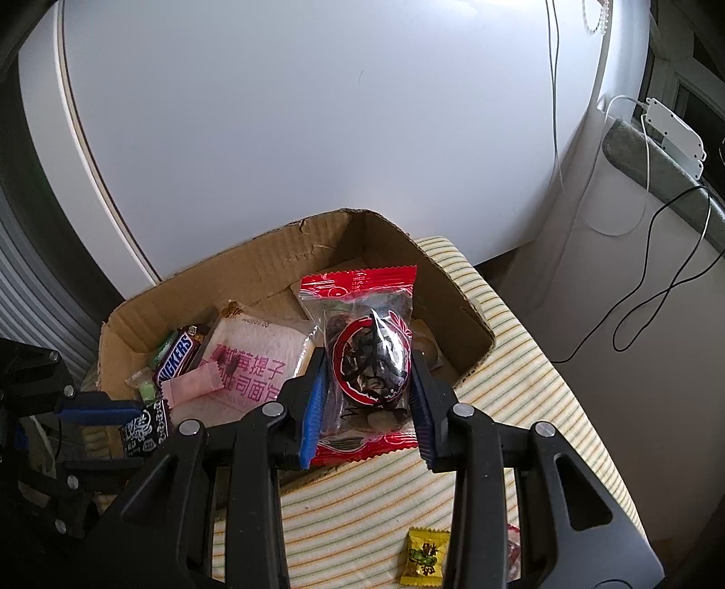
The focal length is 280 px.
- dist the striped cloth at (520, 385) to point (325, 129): 25.8 centimetres
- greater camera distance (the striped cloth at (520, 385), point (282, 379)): the striped cloth at (520, 385)
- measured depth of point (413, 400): 9.3 centimetres
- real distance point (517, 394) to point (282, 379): 18.0 centimetres
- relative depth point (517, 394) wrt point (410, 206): -10.2 centimetres
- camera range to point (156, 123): 12.2 centimetres
